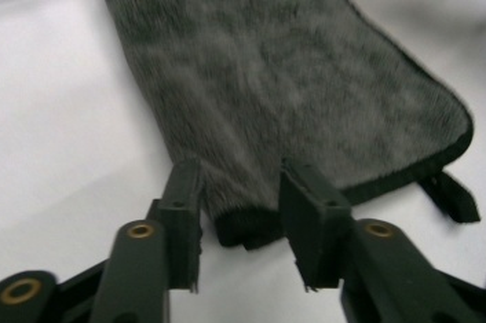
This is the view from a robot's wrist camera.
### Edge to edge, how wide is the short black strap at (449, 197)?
1.7 cm.

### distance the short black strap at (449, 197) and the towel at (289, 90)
9.8 cm.

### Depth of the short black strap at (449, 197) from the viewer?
15.1 cm.

